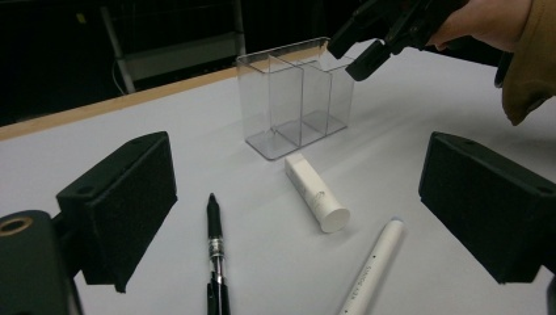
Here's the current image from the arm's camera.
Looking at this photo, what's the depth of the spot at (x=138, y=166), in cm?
about 7.6 cm

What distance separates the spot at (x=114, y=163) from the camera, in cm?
about 7.5 cm

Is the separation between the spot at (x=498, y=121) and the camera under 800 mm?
yes

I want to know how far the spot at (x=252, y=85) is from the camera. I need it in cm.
about 28.9 cm

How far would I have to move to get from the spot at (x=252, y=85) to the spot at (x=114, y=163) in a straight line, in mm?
about 228 mm

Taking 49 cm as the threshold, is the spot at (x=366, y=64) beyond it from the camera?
no

